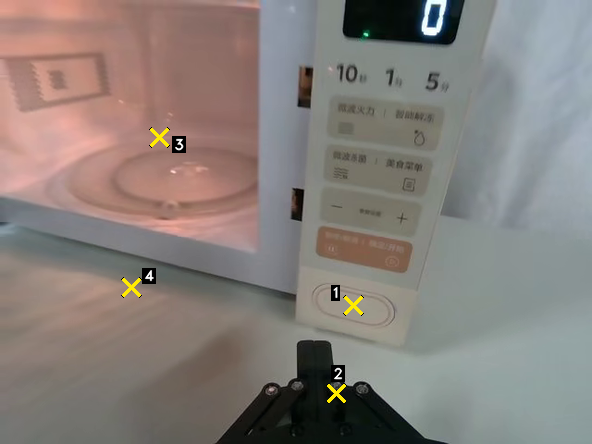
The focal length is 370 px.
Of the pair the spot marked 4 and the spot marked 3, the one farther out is the spot marked 3.
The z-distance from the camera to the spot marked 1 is 25.4 centimetres.
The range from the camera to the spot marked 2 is 13.9 centimetres.
